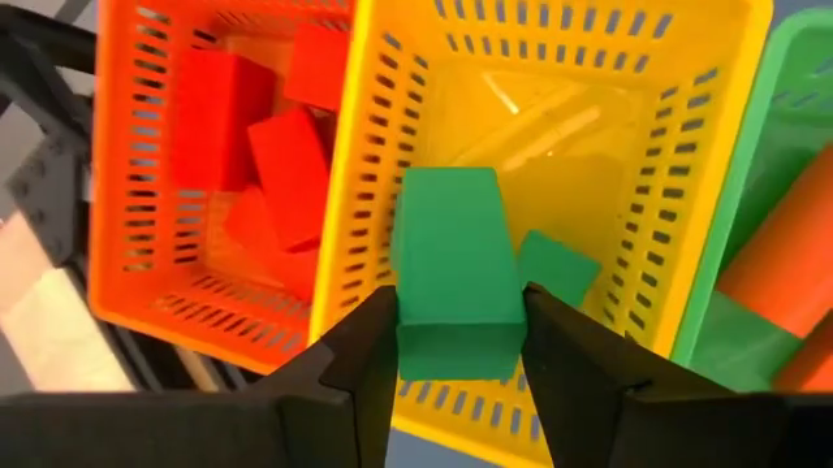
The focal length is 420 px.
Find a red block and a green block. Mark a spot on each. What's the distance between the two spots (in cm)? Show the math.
Red block: at (224, 92), depth ≈ 19.0 cm
Green block: at (461, 330), depth ≈ 9.3 cm
Gap in the image plane ≈ 13.1 cm
Depth gap = 19.0 - 9.3 = 9.7 cm
Straight-line distance = √(gap in the image plane² + depth gap²) = √(13.1² + 9.7²) = 16.3 cm
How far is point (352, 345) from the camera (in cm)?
7.3
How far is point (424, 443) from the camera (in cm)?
21.9
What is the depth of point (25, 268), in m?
0.29
